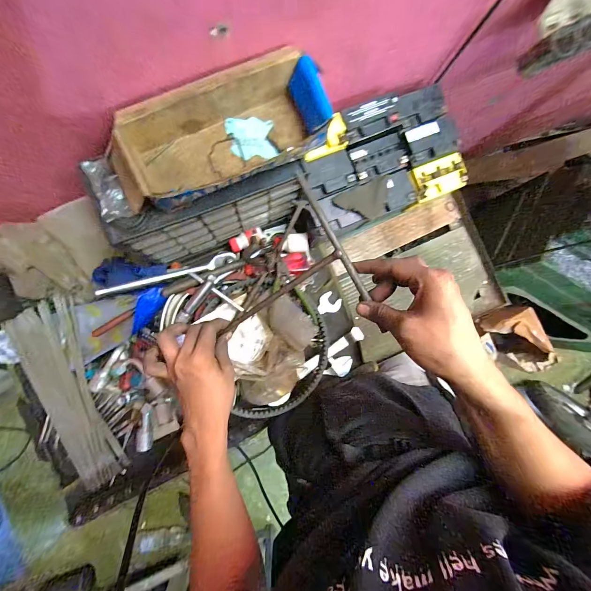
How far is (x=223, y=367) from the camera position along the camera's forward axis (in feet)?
1.224

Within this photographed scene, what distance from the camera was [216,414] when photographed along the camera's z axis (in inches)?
13.73

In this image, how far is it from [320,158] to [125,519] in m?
1.587

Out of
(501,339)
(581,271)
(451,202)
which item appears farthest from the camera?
(501,339)

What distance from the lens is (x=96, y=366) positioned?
54.9 cm

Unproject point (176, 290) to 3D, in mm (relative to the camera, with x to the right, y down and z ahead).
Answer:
(-215, -10, 512)

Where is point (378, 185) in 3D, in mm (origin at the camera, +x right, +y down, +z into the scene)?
(161, -215, 556)

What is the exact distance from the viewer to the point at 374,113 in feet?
1.727

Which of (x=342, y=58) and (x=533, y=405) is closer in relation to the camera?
(x=342, y=58)

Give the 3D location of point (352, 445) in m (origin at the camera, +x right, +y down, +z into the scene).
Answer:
(0.076, 0.202, 0.382)

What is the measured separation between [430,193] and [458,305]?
414 mm

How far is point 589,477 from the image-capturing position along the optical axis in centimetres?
27.5

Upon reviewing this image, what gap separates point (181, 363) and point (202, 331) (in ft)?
0.152

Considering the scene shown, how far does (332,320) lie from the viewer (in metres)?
0.617

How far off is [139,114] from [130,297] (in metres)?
0.329

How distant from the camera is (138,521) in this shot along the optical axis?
1.169 m

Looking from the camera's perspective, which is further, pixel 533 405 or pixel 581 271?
pixel 533 405

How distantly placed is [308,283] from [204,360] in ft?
1.022

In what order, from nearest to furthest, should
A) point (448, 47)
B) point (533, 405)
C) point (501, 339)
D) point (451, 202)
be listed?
point (448, 47) < point (451, 202) < point (501, 339) < point (533, 405)

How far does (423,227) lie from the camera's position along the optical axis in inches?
25.94

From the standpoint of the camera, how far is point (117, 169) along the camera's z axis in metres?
0.362

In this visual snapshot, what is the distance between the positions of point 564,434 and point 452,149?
4.172ft

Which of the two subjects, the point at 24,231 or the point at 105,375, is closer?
the point at 24,231
